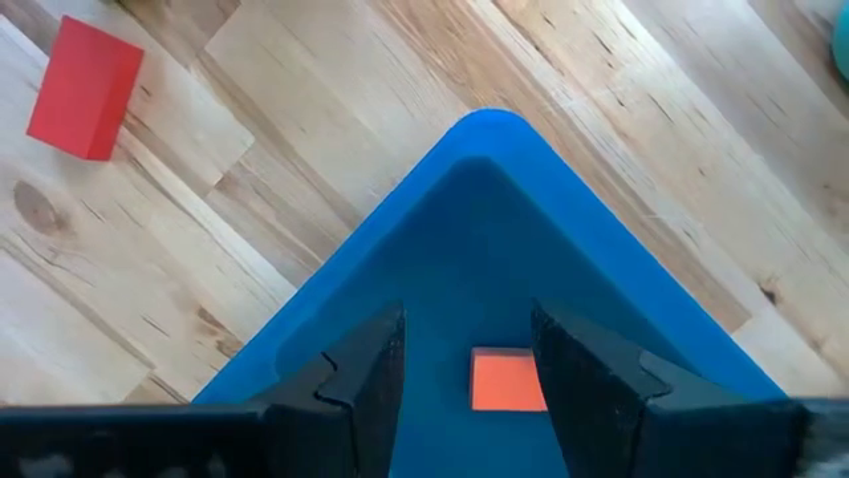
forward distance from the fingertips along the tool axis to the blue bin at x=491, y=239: 124 millimetres
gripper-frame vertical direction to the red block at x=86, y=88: Up
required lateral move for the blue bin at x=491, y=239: Right
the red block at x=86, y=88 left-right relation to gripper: Left
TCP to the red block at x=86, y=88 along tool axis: 122 millimetres
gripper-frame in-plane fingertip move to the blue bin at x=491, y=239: Right 20 millimetres / down 26 millimetres
